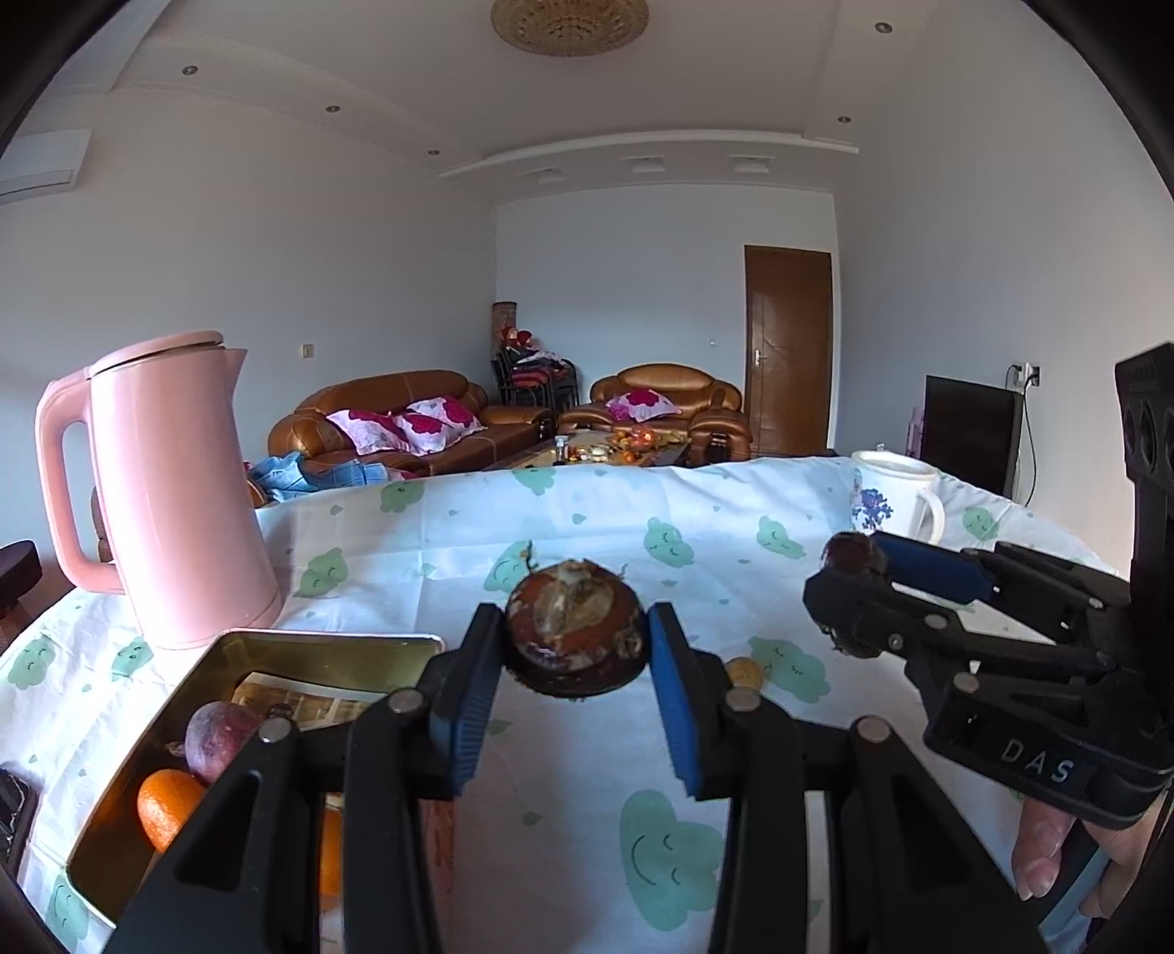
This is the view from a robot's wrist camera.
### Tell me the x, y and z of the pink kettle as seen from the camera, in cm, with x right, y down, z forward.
(-26.4, 4.8, 22.4)

